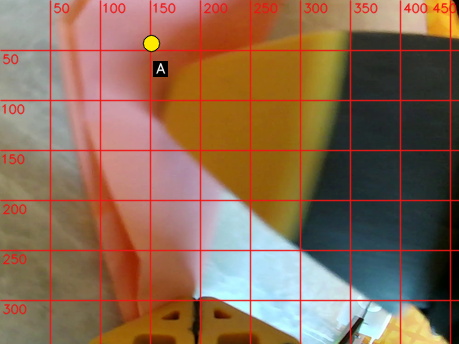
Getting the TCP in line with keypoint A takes 2 mm to the left and 74 mm up.
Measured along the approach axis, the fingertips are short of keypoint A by 9 mm.
